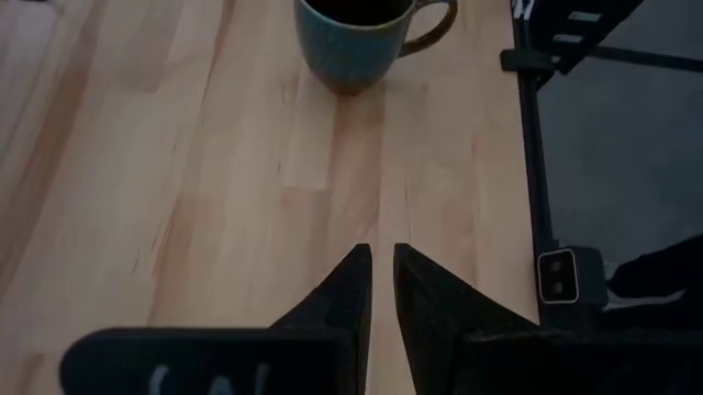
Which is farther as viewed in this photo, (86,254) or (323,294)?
(86,254)

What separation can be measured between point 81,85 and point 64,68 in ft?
0.091

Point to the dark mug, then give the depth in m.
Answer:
(352,44), 0.290 m

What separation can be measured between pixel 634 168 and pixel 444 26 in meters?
1.418

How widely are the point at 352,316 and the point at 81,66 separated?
431 millimetres

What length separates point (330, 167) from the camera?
345mm

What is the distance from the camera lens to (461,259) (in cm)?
32.8

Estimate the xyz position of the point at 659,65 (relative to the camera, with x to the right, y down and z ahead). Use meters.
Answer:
(1.341, -0.597, 1.543)

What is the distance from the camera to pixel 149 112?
346 millimetres

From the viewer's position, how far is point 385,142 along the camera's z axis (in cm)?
35.9

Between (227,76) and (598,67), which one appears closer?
(227,76)

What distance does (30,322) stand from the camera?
27.9 centimetres

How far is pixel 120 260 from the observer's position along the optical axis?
0.984 ft

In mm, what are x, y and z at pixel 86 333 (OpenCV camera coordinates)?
(-213, 105, 279)

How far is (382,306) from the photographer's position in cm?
30.8

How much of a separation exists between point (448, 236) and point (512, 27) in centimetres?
27.9

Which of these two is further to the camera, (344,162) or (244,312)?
(344,162)

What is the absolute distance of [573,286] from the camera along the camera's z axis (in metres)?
0.280
